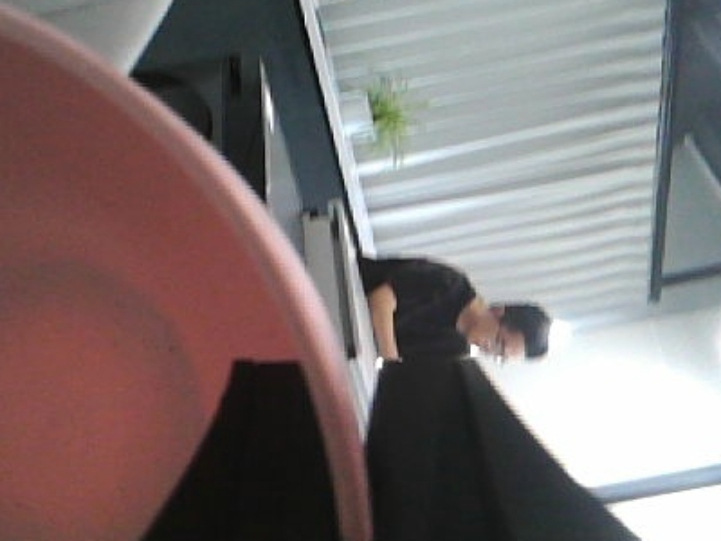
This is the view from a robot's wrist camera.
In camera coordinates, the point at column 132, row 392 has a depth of 16.1 centimetres.
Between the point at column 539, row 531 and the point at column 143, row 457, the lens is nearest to the point at column 539, row 531.
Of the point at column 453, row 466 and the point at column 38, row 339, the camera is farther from the point at column 38, row 339.
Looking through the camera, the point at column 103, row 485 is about 16.2 centimetres away.
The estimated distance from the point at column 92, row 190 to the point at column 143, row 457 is 4.9 centimetres.
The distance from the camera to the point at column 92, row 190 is 14.5 centimetres.
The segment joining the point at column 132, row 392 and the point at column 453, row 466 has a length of 8.5 centimetres.
